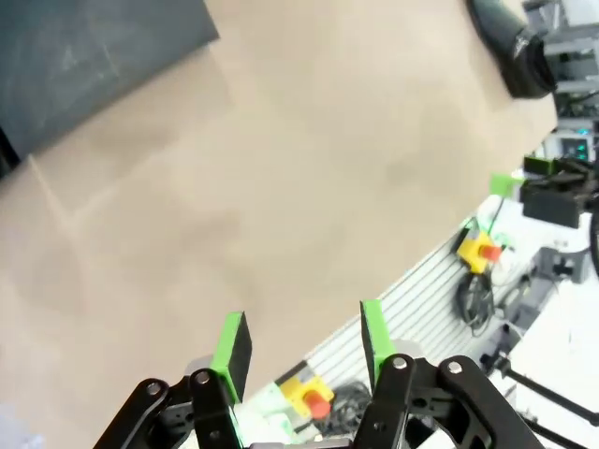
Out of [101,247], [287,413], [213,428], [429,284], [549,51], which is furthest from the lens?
[549,51]

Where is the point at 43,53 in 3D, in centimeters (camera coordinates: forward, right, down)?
(19.4, -21.5, -14.7)

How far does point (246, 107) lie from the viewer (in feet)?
1.164

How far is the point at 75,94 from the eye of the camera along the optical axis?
225 mm

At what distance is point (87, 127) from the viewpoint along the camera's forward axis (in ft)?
0.941

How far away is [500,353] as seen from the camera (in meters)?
0.853

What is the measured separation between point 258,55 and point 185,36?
0.111 metres

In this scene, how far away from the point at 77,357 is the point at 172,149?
0.266 metres

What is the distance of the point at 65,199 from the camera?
0.948 ft

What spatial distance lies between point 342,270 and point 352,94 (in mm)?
231

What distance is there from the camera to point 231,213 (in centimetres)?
36.9

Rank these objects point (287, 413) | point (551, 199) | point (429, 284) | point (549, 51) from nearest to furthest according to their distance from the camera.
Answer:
point (551, 199)
point (287, 413)
point (429, 284)
point (549, 51)

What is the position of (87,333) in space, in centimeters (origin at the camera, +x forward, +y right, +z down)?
(31.9, -24.2, 11.6)

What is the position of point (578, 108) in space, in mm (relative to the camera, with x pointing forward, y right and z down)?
(1688, 1935, -851)

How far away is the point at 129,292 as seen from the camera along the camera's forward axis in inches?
13.18

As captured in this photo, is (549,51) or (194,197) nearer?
(194,197)

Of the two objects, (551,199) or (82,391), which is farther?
(82,391)

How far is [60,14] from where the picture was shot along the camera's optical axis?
0.188m

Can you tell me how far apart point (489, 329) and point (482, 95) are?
683mm

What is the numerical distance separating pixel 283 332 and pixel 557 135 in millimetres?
2675

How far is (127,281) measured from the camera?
1.088 ft

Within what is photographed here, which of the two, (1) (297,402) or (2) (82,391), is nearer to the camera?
(2) (82,391)

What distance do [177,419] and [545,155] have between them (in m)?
2.939
